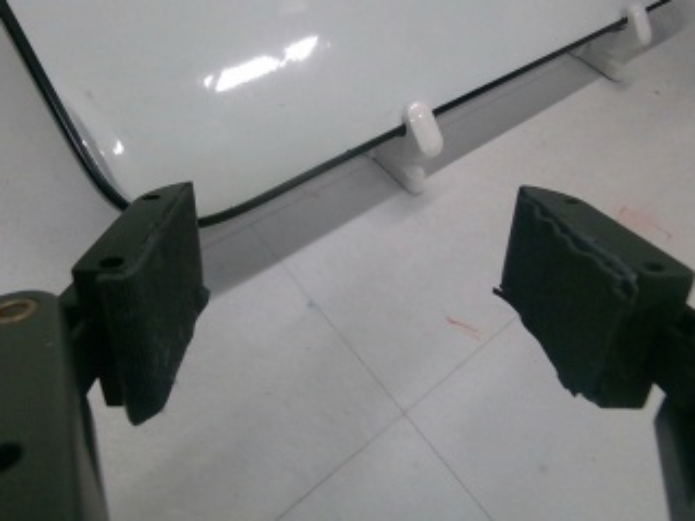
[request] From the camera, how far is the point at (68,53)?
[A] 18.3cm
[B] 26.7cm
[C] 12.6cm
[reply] C
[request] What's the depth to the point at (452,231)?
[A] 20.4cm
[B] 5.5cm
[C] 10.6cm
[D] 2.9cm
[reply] A
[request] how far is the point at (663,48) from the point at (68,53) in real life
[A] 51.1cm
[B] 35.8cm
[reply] B
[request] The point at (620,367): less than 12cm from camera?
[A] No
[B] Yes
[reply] B
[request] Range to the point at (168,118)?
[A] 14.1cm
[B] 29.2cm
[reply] A
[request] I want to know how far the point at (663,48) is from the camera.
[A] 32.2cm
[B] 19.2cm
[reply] A
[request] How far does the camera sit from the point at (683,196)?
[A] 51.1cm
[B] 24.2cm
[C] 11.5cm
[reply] B
